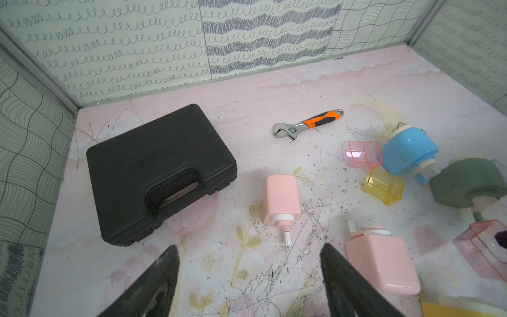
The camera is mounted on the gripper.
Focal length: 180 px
Please estimate the fingertips' distance from the black case @ 173,153. Answer: Approx. 28.1 centimetres.
What distance along the pointing axis separates the jaws from the pink sharpener @ 282,207? Answer: Approx. 14.4 centimetres.
Which side would I find the pink sharpener @ 282,207 on relative to my fingers, left or right? Answer: Right.
